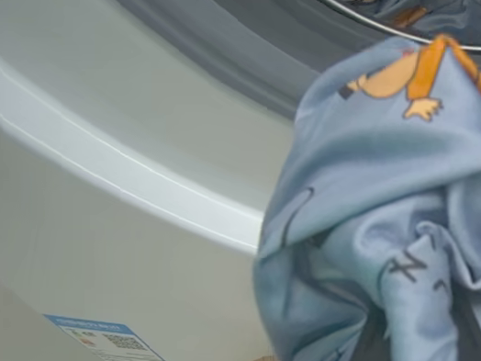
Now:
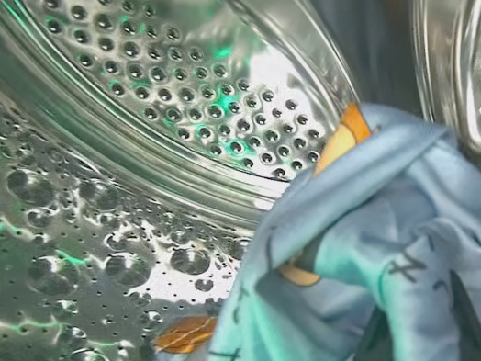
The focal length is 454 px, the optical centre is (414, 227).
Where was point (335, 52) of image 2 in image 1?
out of view
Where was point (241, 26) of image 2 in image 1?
out of view
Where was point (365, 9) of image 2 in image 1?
out of view
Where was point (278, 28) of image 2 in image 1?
out of view
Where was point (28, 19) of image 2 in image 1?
out of view
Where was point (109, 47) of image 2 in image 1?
out of view
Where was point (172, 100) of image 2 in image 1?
out of view
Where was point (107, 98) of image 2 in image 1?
out of view
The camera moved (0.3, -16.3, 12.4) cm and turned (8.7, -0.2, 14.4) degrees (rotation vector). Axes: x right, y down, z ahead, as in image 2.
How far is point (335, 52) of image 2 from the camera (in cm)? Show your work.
In image 1: out of view, so can't triangulate
Estimated depth ≈ 31.5 cm
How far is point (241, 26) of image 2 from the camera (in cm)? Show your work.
In image 1: out of view, so can't triangulate
Estimated depth ≈ 30.3 cm
